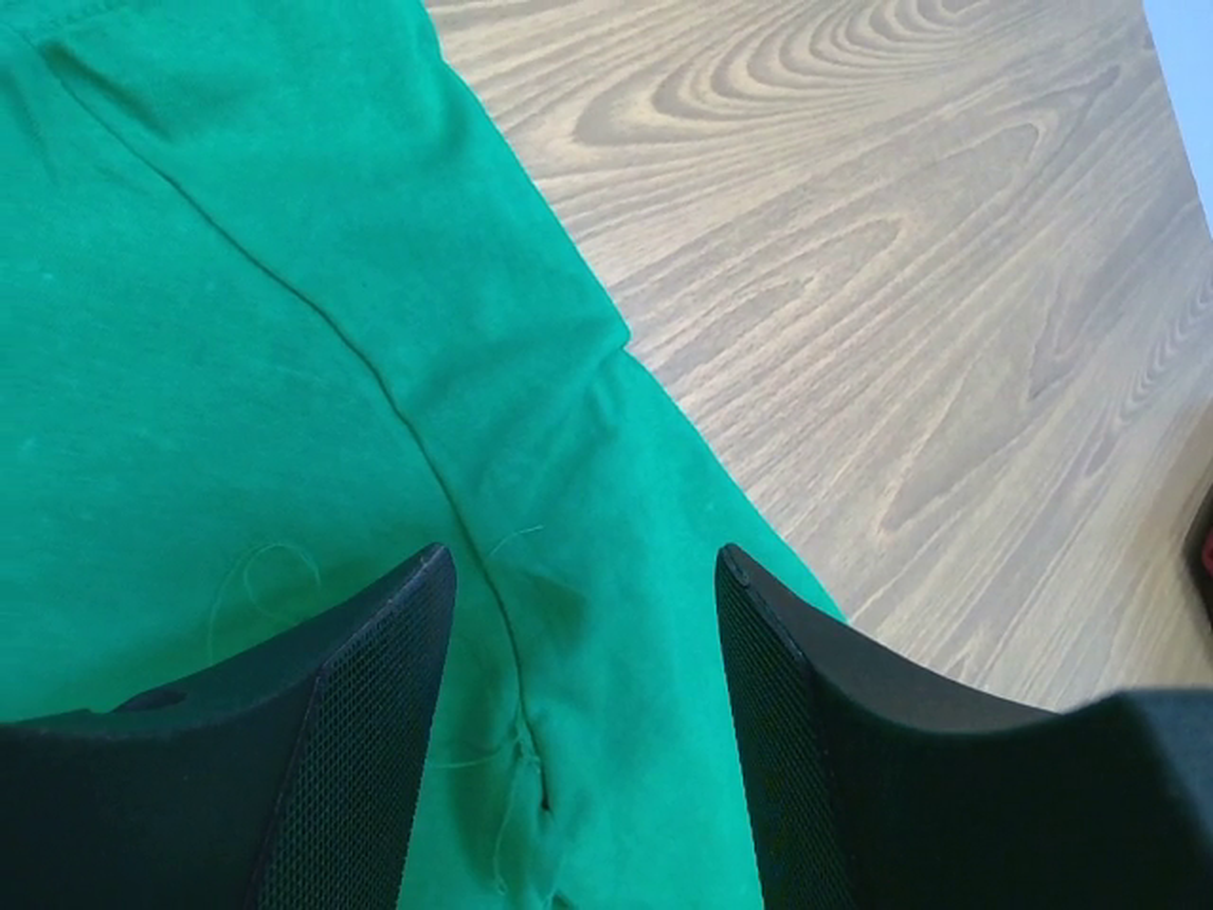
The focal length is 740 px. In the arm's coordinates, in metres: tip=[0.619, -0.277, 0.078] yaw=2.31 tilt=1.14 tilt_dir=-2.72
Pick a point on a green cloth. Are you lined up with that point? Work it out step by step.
Green cloth: pixel (313, 345)
Where the gripper would land if lowered straight down: (499, 563)
Gap right in the picture ≈ -0.045 m
Gap up in the picture ≈ 0.047 m
Picture right, in the arm's axes = (cos(yaw), sin(yaw)) = (cos(2.31), sin(2.31)) = (-0.674, 0.739)
Picture up, in the arm's axes = (-sin(yaw), cos(yaw)) = (-0.739, -0.674)
Move = gap right × picture right + gap up × picture up = -0.045 × (-0.674, 0.739) + 0.047 × (-0.739, -0.674) = (-0.004, -0.065) m
New position = tip + move = (0.619, -0.277) + (-0.004, -0.065) = (0.615, -0.342) m
Length of the move = √((-0.004)² + (-0.065)²) = 0.065 m
Lined up (within 0.02 m)? 0.065 ≥ 0.02, so no
